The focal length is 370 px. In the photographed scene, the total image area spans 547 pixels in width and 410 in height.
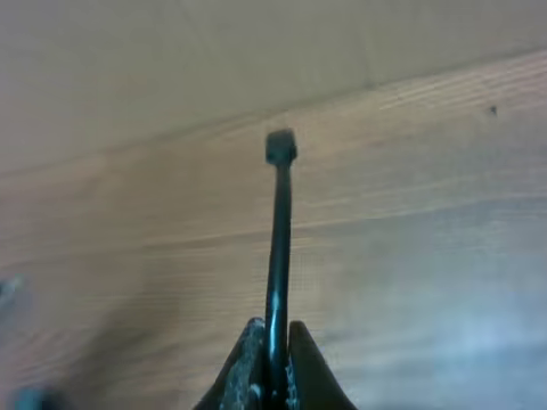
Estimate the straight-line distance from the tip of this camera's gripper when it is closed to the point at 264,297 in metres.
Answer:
0.226

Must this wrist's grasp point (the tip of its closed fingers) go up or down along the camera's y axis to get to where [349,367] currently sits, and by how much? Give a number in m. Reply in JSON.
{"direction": "down", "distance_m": 0.081}

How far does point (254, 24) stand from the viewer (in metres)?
0.351

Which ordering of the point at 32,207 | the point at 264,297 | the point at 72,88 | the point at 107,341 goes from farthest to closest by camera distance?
1. the point at 32,207
2. the point at 72,88
3. the point at 107,341
4. the point at 264,297

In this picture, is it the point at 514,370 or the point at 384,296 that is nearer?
the point at 514,370

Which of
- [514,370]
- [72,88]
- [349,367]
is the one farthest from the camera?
[72,88]

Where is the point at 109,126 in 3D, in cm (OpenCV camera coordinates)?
(-22.2, -10.7, 50.8)

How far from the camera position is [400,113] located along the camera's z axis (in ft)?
1.166

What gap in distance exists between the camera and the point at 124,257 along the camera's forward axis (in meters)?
0.414

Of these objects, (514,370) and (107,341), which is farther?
(107,341)

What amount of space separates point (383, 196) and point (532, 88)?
15.9 centimetres

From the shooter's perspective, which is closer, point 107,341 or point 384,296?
point 384,296

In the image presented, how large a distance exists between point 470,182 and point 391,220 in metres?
0.069

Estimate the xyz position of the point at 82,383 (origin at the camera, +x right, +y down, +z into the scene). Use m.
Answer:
(-0.179, 0.168, 0.352)

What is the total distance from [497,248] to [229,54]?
1.004ft

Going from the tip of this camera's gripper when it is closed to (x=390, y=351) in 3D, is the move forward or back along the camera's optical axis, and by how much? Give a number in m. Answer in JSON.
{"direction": "forward", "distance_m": 0.159}

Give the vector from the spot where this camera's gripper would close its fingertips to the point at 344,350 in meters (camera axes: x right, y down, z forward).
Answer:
(0.049, 0.071, 0.172)

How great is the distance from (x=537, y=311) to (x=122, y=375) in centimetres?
33.4

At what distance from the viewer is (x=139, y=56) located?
40.4cm

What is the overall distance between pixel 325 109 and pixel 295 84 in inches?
1.69

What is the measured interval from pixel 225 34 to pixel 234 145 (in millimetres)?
120

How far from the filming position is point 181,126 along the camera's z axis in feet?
1.603

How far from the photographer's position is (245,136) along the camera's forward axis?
43.3 centimetres

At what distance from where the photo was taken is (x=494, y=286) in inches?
9.71

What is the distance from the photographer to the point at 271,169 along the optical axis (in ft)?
1.278

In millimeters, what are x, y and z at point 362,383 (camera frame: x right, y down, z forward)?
(62, 122, 251)

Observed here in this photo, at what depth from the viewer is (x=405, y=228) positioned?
0.966 feet
